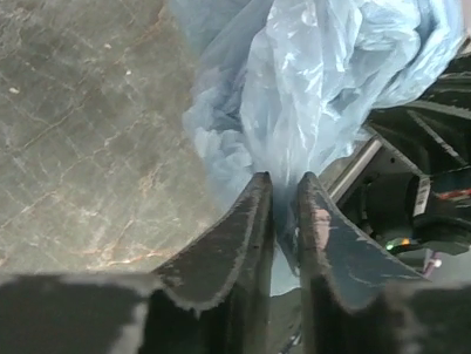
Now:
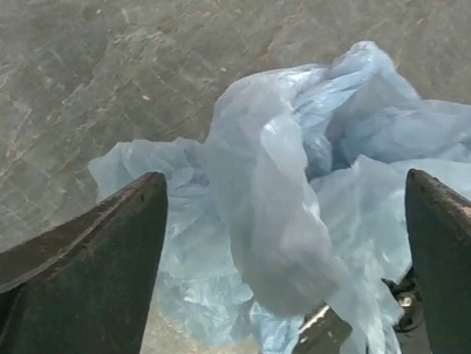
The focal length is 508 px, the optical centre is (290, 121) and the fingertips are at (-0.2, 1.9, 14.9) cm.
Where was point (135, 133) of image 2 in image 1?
[6, 134]
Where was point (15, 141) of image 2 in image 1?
out of view
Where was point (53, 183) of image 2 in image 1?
out of view
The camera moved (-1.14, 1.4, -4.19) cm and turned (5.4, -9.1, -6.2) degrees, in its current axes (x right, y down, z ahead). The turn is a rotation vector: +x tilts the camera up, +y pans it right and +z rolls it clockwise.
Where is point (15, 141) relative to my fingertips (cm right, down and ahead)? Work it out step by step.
Match in image 1: out of view, so can't triangulate
Estimated depth ≈ 34.2 cm
Right of the camera = (x − centre x) × depth ÷ focal length = (15 − 290) × 34.2 ÷ 508 = -18.5 cm
Down from the camera = (y − centre y) × depth ÷ focal length = (141 − 121) × 34.2 ÷ 508 = 1.3 cm
Offset = (right, down, depth) − fingertips = (-18.5, 1.3, 34.2) − (-0.2, 1.9, 14.9) = (-18.3, -0.6, 19.3) cm
Between the fingers? no
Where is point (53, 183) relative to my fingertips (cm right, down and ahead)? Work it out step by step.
Match in image 1: out of view, so can't triangulate
Estimated depth ≈ 35.0 cm
Right of the camera ≈ -16.5 cm
Down from the camera ≈ 4.3 cm
Offset = (right, down, depth) − fingertips = (-16.5, 4.3, 35.0) − (-0.2, 1.9, 14.9) = (-16.3, 2.4, 20.1) cm
Between the fingers? no
